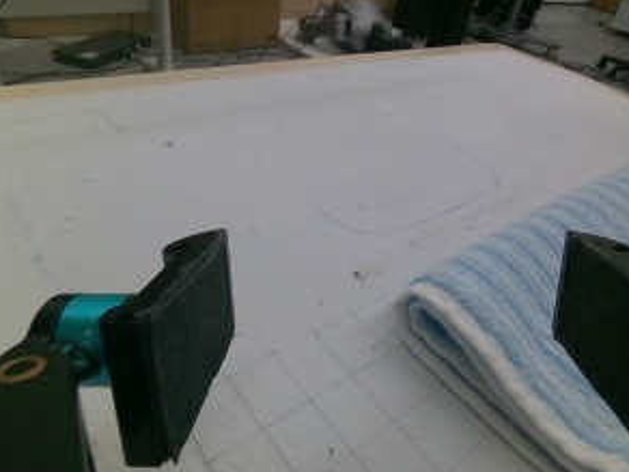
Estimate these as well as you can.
Give the depth of the spot at pixel (225,160) relative to the camera. In inches, please. Leave out the unit. 11.5
Determine whether the spot at pixel (550,425) is positioned at a distance of less than 10 in from the camera. Yep
How much distance lies between the spot at pixel (210,205) and the spot at pixel (106,117), point to point in inches? Leave out the unit. 4.8
Tell me if the spot at pixel (339,389) is beyond 4 in from the camera. Yep
what is distance of the spot at pixel (210,205) to the camera
In inches, please. Leave out the unit. 10.0
Report the depth value at the spot at pixel (220,339). In inches, please. Leave out the unit. 3.7
